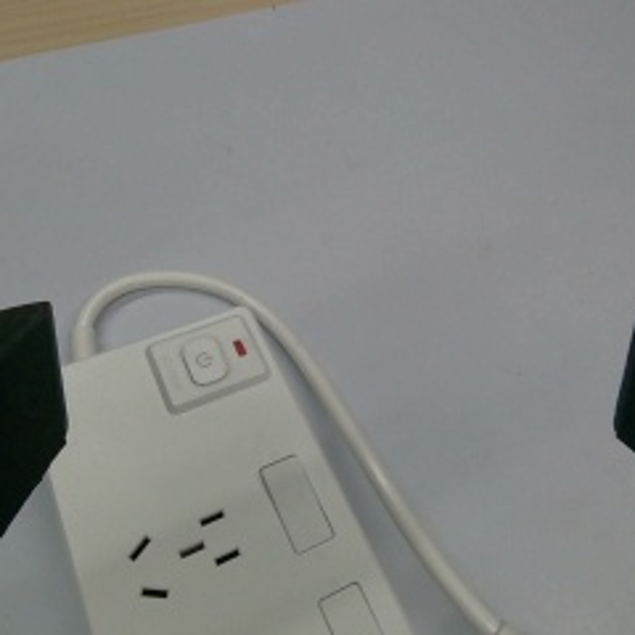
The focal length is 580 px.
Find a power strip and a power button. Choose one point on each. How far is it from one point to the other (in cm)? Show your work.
Power strip: pixel (220, 549), depth ≈ 17.8 cm
Power button: pixel (202, 353), depth ≈ 20.9 cm
Offset across the image ≈ 6.0 cm
Depth offset = 20.9 − 17.8 = 3.1 cm
Straight-line distance = √(offset across the image² + depth offset²) = √(6.0² + 3.1²) = 6.8 cm
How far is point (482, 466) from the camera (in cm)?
22.5
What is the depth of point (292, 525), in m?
0.183
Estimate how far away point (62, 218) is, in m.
0.268
